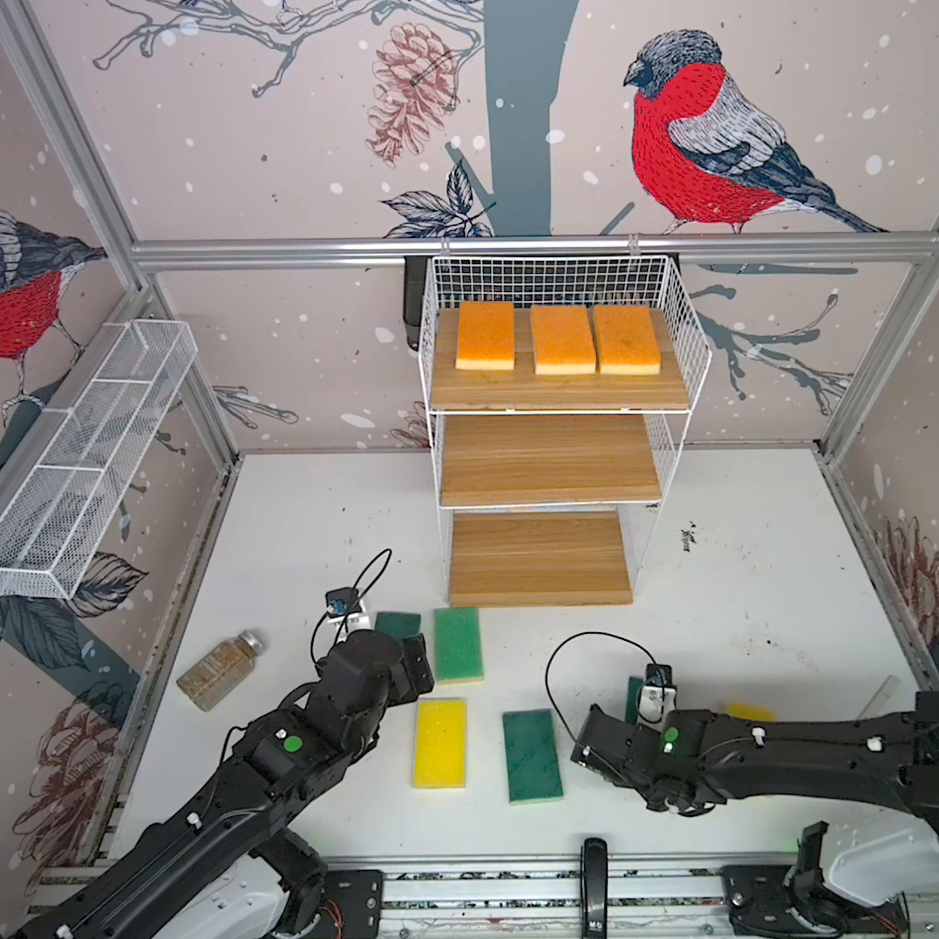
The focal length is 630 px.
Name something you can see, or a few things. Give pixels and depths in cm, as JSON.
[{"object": "orange sponge", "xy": [627, 343], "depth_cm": 74.7}, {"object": "black handle on rail", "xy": [593, 856], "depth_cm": 75.0}, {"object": "bottom wooden shelf board", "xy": [498, 560], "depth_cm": 106.0}]
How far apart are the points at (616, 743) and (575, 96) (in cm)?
80.2
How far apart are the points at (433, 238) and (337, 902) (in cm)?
90.2
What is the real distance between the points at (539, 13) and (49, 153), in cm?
63.8
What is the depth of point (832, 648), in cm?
96.3
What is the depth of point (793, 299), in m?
1.037
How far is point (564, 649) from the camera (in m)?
0.724
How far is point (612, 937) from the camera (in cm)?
72.6
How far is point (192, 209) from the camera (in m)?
0.912
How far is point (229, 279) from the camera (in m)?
1.014
